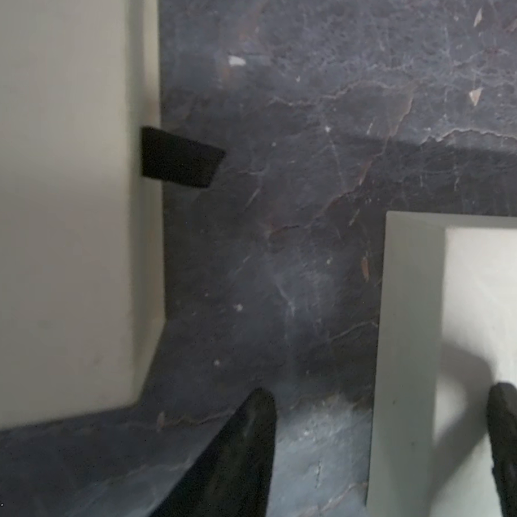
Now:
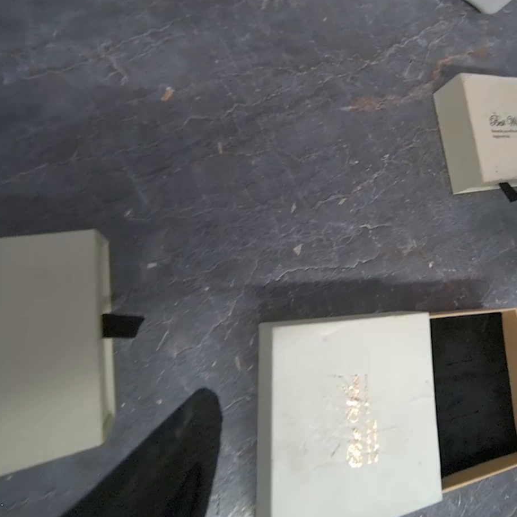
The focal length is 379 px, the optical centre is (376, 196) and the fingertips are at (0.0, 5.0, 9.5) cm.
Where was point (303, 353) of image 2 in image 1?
[493, 278]
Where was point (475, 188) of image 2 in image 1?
out of view
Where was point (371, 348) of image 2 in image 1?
out of view
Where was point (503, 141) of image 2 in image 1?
out of view
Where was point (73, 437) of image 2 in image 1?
[80, 378]
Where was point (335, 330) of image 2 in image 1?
out of view
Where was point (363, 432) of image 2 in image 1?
out of view
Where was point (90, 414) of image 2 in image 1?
[110, 335]
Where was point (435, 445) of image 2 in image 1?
out of view
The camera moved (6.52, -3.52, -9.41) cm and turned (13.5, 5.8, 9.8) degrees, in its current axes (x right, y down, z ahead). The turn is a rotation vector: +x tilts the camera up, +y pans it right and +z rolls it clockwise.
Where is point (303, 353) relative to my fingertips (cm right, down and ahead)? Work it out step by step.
Same point in image 1: (493, 278)
Lens distortion: small
Corrected for the turn = (493, 278) rotated by (-13.5, -5.8, -9.8) degrees = (480, 354)
Disparity in x = 480 - 303 = 177 px
Pixels from centre = 480 - 376 = 104 px
Depth = (focal length * move right - pixels from centre * move ahead) / disparity = (379 * 6.52 - 104 * (-9.41)) / 177 = (2471.08 - (-978.64)) / 177 = 3449.72 / 177 = 19.5 cm
Right of the camera ~ -3.8 cm
Down from the camera ~ 7.5 cm
From the fingertips = (right, down, depth) - fingertips = (-3.8, 7.5, 19.5) - (0.0, 5.0, 9.5) = (-3.8, 2.5, 10.0) cm
Between the fingers? no
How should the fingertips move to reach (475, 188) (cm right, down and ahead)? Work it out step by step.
Same point in image 1: out of view, so can't triangulate
Depth by eye ~ 29.7 cm
Right of the camera = (x - centre x) * depth / focal length = (475 - 376) * 29.7 / 379 = 7.8 cm
Down from the camera = (y - centre y) * depth / focal length = (188 - 196) * 29.7 / 379 = -0.6 cm
From the fingertips = (right, down, depth) - fingertips = (7.8, -0.6, 29.7) - (0.0, 5.0, 9.5) = (7.8, -5.6, 20.2) cm
Between the fingers? no
